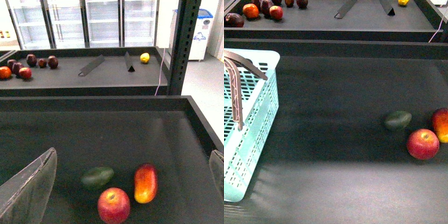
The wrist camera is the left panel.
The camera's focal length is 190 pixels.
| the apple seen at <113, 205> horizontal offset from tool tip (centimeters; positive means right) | -1.8 |
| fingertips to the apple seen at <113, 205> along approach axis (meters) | 0.192 |
